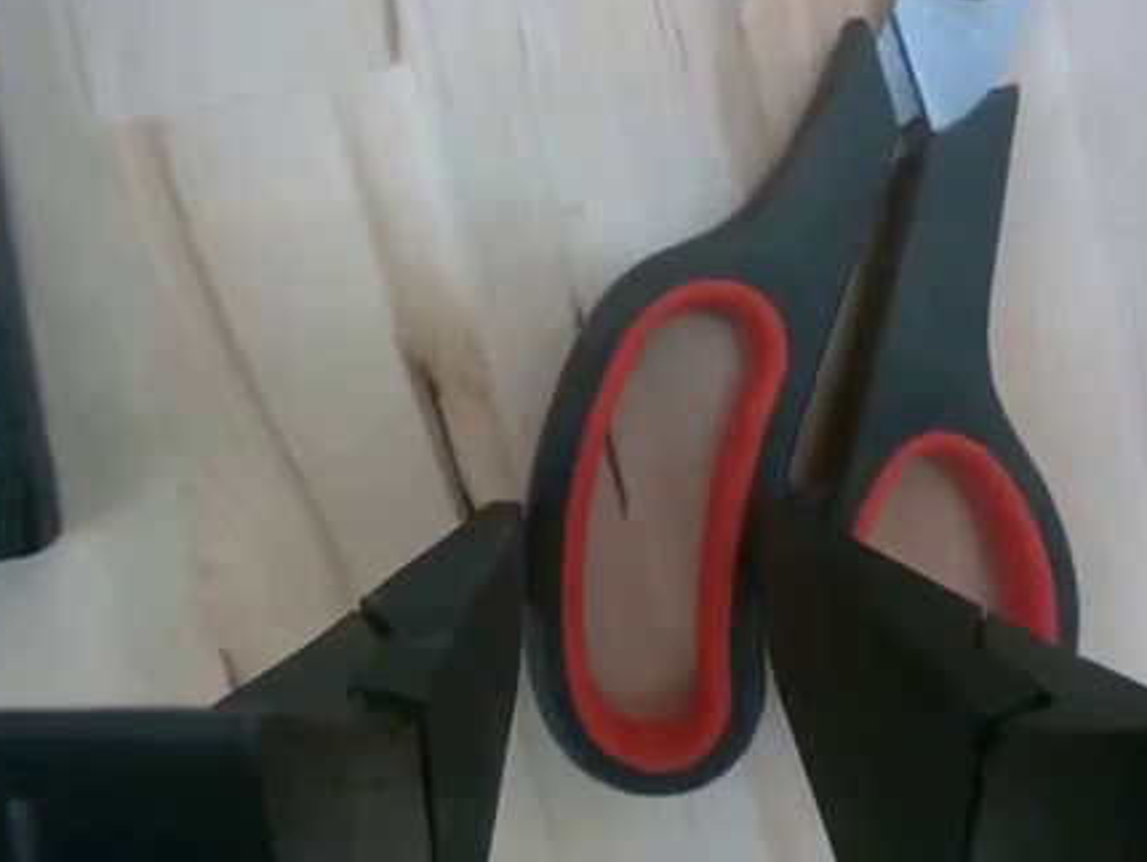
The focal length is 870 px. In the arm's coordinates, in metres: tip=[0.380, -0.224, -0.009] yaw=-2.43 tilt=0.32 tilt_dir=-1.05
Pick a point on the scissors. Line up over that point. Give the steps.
Scissors: at (876, 204)
Where the gripper would land: (645, 532)
Error right in the picture ≈ 0.027 m
Error up in the picture ≈ 0.041 m
Picture right, in the arm's axes = (cos(yaw), sin(yaw)) = (cos(-2.43), sin(-2.43)) = (-0.757, -0.653)
Picture up, in the arm's axes = (-sin(yaw), cos(yaw)) = (0.653, -0.757)
Move = error right × picture right + error up × picture up = 0.027 × (-0.757, -0.653) + 0.041 × (0.653, -0.757) = (0.006, -0.049) m
Target = tip + move = (0.380, -0.224) + (0.006, -0.049) = (0.386, -0.273) m
Distance to move = √(0.006² + (-0.049)²) = 0.049 m
Lined up before the move (within 0.02 m)? 0.049 ≥ 0.02, so no
